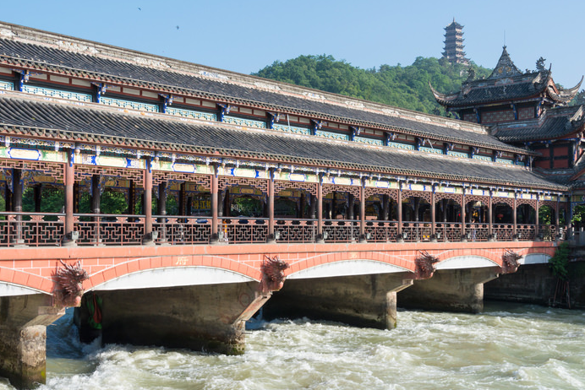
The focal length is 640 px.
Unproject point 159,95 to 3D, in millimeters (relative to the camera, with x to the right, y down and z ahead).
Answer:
(-4705, -3505, 22768)

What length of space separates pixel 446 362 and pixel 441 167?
1308cm

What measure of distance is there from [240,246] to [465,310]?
15268mm

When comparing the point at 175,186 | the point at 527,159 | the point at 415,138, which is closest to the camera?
the point at 175,186

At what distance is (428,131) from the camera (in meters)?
34.1

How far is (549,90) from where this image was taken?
41.6 meters

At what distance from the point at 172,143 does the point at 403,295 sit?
689 inches

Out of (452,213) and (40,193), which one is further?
(452,213)

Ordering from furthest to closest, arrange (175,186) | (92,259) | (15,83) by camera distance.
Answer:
(175,186) → (15,83) → (92,259)

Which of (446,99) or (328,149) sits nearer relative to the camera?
(328,149)

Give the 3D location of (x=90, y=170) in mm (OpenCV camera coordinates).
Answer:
(-5515, -674, 17496)

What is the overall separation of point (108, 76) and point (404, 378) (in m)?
13.1

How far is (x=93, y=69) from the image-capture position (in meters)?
21.8

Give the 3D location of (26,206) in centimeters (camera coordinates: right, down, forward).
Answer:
(-1804, 79, 4355)

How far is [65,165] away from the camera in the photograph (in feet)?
55.6

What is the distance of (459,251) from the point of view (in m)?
27.4

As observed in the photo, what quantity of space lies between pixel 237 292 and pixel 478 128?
25983mm

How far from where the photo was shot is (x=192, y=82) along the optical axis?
25.6 meters

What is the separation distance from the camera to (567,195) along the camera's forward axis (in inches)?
1454

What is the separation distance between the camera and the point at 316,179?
2347 centimetres

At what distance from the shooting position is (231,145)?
2171 cm

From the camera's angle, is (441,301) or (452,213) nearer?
(441,301)

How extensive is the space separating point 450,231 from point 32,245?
2369 cm
